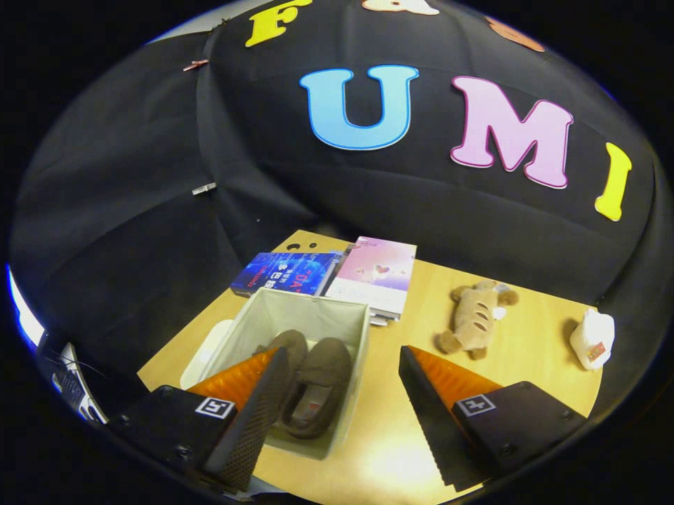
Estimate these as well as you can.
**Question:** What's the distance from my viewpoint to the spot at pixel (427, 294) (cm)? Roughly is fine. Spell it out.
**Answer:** fifty-five centimetres

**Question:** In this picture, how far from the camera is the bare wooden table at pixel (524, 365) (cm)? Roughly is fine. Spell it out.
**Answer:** thirty-two centimetres

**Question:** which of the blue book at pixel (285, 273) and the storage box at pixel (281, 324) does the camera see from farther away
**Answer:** the blue book

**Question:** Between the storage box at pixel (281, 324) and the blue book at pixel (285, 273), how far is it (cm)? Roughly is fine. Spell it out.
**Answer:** nineteen centimetres

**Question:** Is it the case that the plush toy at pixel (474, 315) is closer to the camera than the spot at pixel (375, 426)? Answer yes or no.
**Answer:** no

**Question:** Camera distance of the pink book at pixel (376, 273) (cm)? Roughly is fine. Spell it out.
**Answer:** forty-nine centimetres

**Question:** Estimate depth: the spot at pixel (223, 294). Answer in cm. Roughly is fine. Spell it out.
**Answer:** sixty-one centimetres

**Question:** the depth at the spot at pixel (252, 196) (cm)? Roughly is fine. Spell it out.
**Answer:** ninety centimetres

